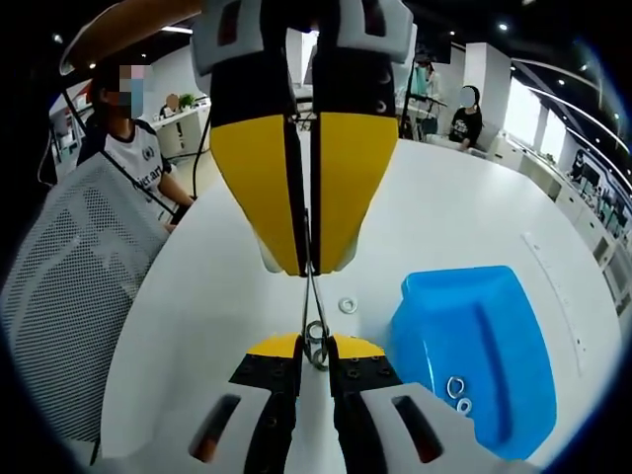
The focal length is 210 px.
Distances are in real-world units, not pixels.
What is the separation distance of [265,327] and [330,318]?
0.053 m

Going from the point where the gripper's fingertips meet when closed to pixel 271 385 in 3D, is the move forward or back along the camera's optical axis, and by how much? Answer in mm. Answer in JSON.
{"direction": "back", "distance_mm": 66}

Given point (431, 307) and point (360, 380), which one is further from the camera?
point (431, 307)

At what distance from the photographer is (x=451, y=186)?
13.67 inches

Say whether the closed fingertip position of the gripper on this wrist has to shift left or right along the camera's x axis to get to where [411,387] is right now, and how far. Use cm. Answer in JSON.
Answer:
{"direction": "right", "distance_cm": 2.8}

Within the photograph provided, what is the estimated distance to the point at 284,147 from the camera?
0.047m

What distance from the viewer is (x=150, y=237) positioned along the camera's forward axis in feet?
0.671

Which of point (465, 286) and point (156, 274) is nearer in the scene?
point (465, 286)

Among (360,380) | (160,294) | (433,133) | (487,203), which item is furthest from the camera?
(433,133)

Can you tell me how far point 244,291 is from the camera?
17.7 cm

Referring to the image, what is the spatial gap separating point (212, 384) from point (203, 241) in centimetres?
16.3

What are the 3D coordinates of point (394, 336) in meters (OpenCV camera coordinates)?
(0.060, 0.075, 0.144)

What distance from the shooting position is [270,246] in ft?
0.194

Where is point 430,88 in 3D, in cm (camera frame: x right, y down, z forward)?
(95.1, -130.4, 123.5)

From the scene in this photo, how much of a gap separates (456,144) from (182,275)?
2.217 m

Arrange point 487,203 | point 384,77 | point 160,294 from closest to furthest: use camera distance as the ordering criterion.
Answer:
1. point 384,77
2. point 160,294
3. point 487,203

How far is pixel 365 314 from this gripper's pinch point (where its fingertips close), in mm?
52

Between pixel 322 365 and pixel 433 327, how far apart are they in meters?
0.097

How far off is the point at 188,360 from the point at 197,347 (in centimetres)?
1.6

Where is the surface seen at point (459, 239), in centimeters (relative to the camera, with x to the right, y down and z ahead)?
(18.8, -0.2, 23.3)

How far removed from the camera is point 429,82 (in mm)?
1209

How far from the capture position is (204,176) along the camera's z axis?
2.074 m

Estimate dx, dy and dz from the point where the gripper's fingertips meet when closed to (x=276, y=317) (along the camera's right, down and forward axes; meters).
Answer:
(-0.038, 0.000, 0.035)

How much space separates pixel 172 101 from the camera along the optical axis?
2.238 m

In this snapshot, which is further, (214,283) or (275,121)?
(214,283)

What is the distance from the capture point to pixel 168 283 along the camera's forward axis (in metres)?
0.175

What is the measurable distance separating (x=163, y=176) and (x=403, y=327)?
0.861 metres
